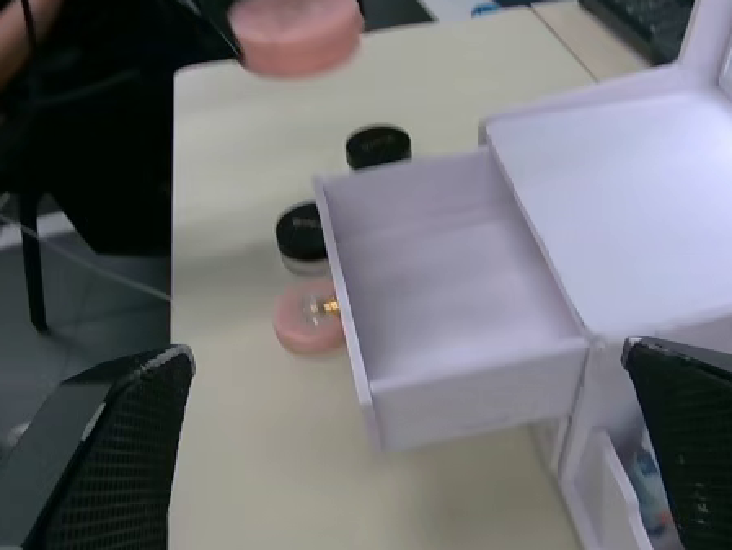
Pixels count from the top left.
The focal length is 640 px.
I'm checking: the spot at pixel (511, 408) further than 19 cm from the camera? (yes/no) -> Yes
Need the farther of the spot at pixel (277, 299) and the spot at pixel (193, 147) from the camera. -> The spot at pixel (193, 147)
I need to know: is the spot at pixel (339, 536) nearer the camera than the spot at pixel (651, 18) is? (yes/no) -> Yes
What's the range from the camera to the spot at pixel (584, 18)? Report lengths in centimetres. -> ~68.8 cm
